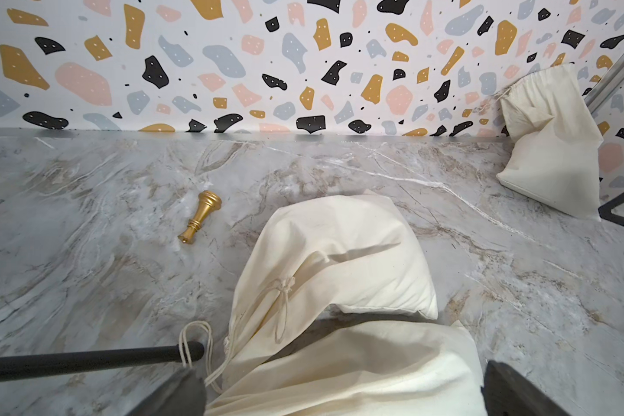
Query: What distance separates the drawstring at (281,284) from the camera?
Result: approximately 27.7 cm
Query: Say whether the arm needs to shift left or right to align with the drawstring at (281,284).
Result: left
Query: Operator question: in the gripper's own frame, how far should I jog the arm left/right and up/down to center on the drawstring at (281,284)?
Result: left: 6.0 cm / down: 9.3 cm
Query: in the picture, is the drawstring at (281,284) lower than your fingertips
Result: no
